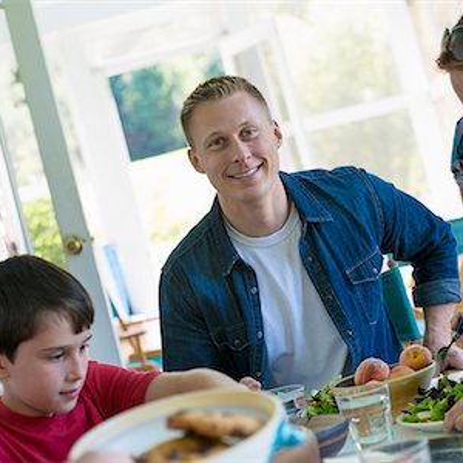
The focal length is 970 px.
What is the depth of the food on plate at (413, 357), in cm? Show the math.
Endpoints: (399, 358), (433, 358)
True span: about 6.5 cm
Apparent span = 433 - 399 = 34 px
Distance from the camera = focal length * true span / apparent span = 970 * 6.5 / 34 = 185.4 cm
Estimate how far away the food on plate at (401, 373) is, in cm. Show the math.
Endpoints: (388, 378), (415, 371)
True span: about 5.1 cm
Apparent span = sqrt((415 - 388)^2 + (378 - 371)^2) = 28 px
Distance from the camera = focal length * true span / apparent span = 970 * 5.1 / 28 = 176.7 cm
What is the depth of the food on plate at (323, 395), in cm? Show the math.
Endpoints: (337, 377), (337, 412)
True span: about 6.6 cm
Apparent span = 412 - 377 = 35 px
Distance from the camera = focal length * true span / apparent span = 970 * 6.6 / 35 = 182.9 cm
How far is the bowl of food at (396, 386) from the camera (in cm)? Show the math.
Endpoints: (334, 392), (435, 375)
True span: about 18.8 cm
Apparent span = sqrt((435 - 334)^2 + (392 - 375)^2) = 102 px
Distance from the camera = focal length * true span / apparent span = 970 * 18.8 / 102 = 178.8 cm
